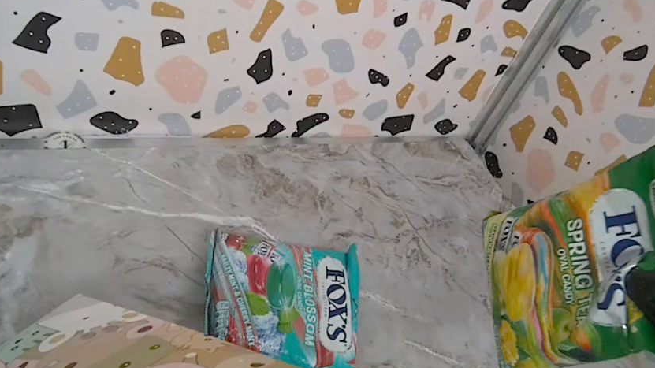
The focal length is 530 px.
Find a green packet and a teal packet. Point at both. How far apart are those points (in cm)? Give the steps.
Green packet: pixel (566, 245), depth ~ 34.7 cm
Teal packet: pixel (282, 291), depth ~ 47.6 cm
Difference across the image ~ 20.4 cm
Depth difference = 47.6 - 34.7 = 12.9 cm
Distance = sqrt(difference across the image**2 + depth difference**2) = sqrt(20.4**2 + 12.9**2) = 24.1 cm
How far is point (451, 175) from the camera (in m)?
0.766
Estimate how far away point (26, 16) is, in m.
0.477
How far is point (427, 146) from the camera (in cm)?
79.2
